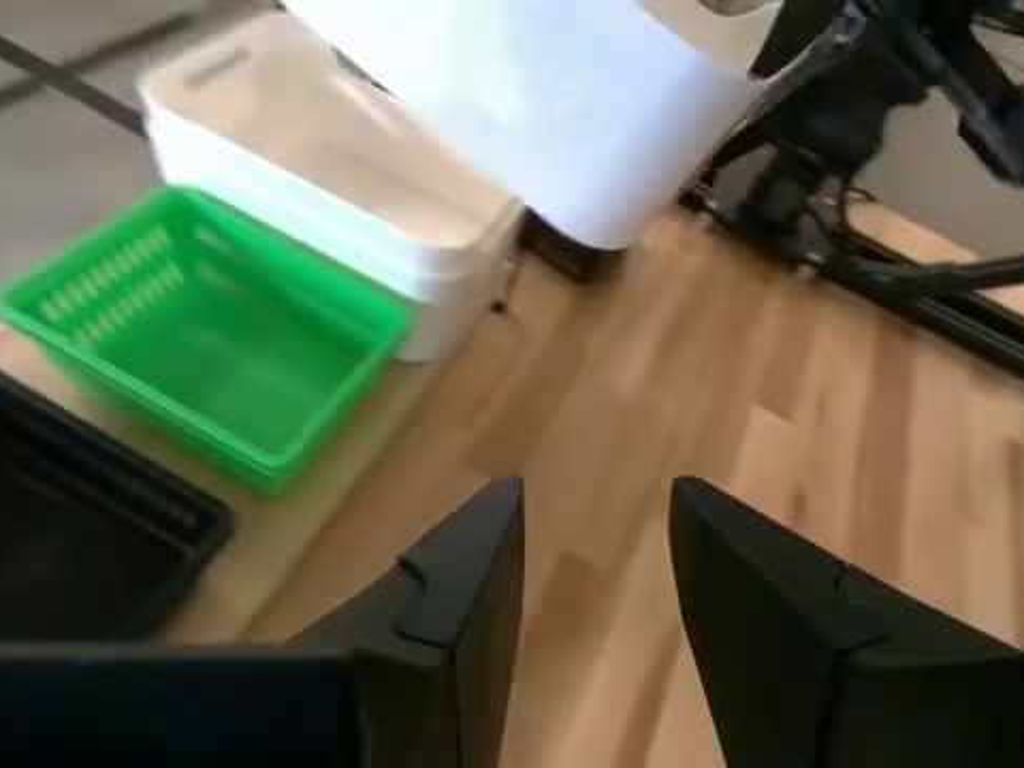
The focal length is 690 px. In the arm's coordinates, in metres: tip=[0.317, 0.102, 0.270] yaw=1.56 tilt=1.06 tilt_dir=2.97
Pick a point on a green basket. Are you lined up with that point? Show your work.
Green basket: at (197, 318)
Spot straight below the gripper: below the image
Offset right in the image ≈ -0.163 m
Offset up in the image ≈ 0.241 m
Image right, in the arm's axes = (cos(yaw), sin(yaw)) = (cos(1.56), sin(1.56)) = (0.011, 1.000)
Image up, in the arm's axes = (-sin(yaw), cos(yaw)) = (-1.000, 0.011)
Move = offset right × image right + offset up × image up = -0.163 × (0.011, 1.000) + 0.241 × (-1.000, 0.011) = (-0.243, -0.160) m
Target = tip + move = (0.317, 0.102) + (-0.243, -0.160) = (0.074, -0.058) m
Length of the move = √((-0.243)² + (-0.160)²) = 0.291 m
Lined up (within 0.02 m)? 0.291 ≥ 0.02, so no
